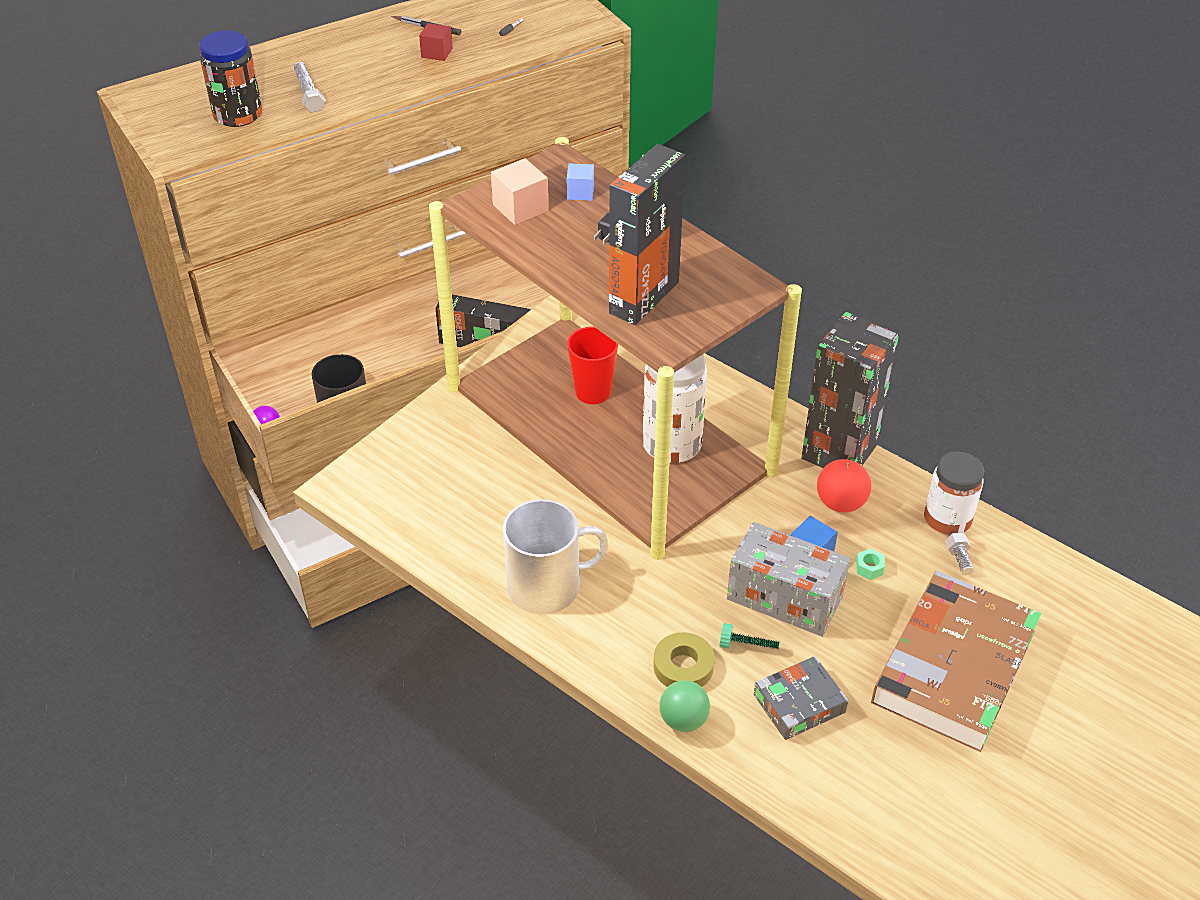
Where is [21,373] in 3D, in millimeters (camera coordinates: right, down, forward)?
(-1227, -162, 3072)

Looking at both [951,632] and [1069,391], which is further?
[1069,391]

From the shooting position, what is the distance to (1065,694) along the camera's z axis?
165.6 cm

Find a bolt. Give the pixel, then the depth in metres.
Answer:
[960,551], 1.778 metres

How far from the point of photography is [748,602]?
1734 mm

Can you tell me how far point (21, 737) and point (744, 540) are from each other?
1414 mm

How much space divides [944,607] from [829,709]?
200mm

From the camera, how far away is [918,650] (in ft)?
5.43

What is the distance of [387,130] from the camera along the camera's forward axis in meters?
2.27

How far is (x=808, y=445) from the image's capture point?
188.9 centimetres

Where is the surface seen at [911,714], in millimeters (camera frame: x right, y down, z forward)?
(350, 297, 1626)

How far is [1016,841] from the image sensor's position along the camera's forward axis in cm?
152.8

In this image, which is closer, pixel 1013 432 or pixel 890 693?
pixel 890 693

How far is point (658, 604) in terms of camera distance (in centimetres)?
174.5

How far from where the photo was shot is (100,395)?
302.6cm

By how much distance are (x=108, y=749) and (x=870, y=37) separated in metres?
2.78

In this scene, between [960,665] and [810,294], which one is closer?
[960,665]

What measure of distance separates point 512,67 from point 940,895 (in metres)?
1.46
